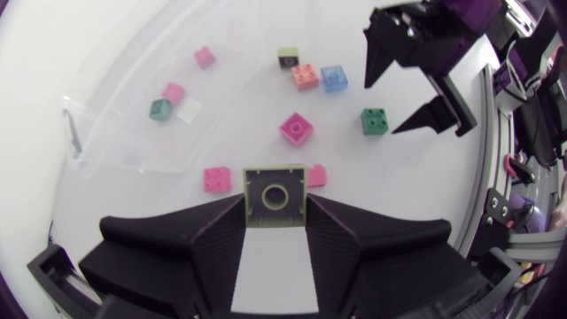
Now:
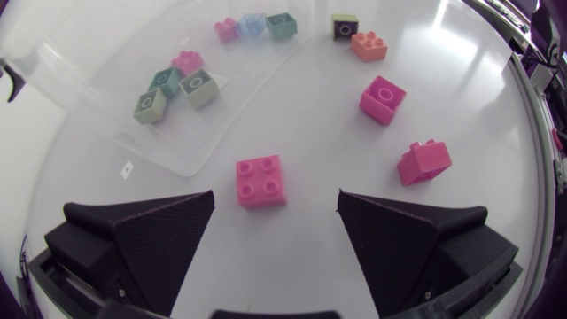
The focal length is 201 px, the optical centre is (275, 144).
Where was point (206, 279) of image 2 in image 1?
hidden
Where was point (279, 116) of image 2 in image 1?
[231, 137]
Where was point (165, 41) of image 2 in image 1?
[157, 55]
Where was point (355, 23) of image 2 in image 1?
[295, 57]
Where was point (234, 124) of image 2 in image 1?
[205, 141]
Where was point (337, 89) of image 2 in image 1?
[271, 118]
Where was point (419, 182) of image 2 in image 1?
[312, 189]
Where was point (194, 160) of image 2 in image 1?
[183, 164]
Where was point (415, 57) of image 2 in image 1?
[350, 81]
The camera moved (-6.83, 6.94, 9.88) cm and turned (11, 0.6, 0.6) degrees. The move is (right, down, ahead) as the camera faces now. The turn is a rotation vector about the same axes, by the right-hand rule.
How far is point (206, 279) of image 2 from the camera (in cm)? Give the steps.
In image 1: hidden, so can't triangulate
Depth by eye ≈ 11.9 cm
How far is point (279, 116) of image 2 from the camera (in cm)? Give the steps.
In image 1: (231, 137)
Lens distortion: small
With the camera's turn undone = (231, 137) rotated by (-11, -0.6, -0.6) degrees = (228, 176)
Shift in y = 176 − 116 = 60 px
Pixels from centre = 176 − 144 = 32 px
Depth = (focal length × move down − pixels from centre × move ahead) ÷ shift = (201 × 6.94 − 32 × 9.88) ÷ 60 = (1394.94 − 316.16) ÷ 60 = 1078.78 ÷ 60 = 18.0 cm
